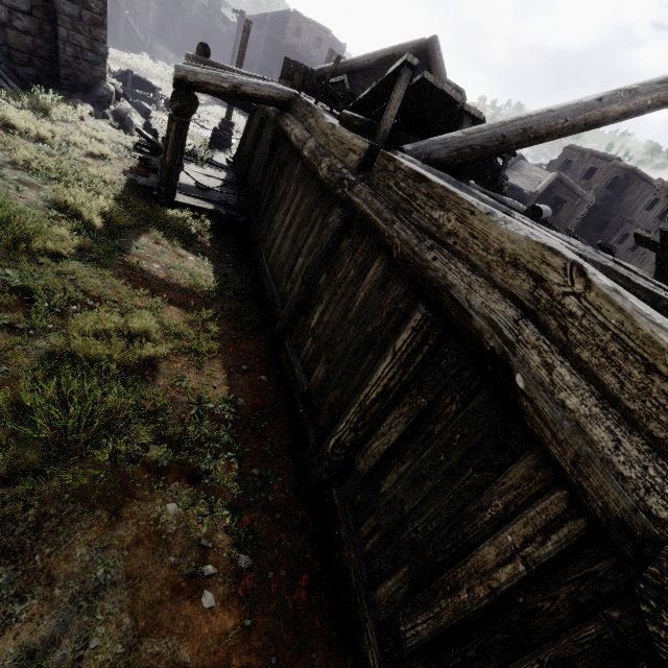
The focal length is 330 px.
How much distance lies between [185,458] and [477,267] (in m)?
3.34

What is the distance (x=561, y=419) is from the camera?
5.82 feet

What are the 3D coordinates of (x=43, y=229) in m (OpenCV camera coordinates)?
(-4.31, -1.56, 4.95)

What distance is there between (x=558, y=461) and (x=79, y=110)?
14.2m

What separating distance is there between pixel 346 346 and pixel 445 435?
1.69 metres

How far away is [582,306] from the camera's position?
1.87 metres

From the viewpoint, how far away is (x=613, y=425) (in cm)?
161

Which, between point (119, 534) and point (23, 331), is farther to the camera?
point (23, 331)

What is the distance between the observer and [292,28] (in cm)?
3656

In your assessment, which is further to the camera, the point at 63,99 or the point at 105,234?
the point at 63,99

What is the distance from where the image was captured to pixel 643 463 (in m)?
1.49

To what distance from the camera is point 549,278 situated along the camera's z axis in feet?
6.77

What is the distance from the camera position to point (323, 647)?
9.18 feet

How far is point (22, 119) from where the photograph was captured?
692 cm

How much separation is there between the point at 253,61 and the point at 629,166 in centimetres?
4178

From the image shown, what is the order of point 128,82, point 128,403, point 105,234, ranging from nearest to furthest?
point 128,403 < point 105,234 < point 128,82

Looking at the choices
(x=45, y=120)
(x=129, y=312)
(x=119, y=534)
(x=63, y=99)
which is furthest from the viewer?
(x=63, y=99)

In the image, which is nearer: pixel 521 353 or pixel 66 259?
pixel 521 353

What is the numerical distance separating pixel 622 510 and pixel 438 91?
18.4 ft

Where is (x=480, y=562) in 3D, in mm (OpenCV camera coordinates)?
(900, 1400, 2051)

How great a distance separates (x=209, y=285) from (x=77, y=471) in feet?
12.9

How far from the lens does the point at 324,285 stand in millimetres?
4605

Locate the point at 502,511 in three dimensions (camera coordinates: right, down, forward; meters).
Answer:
(1.04, 1.10, 2.06)
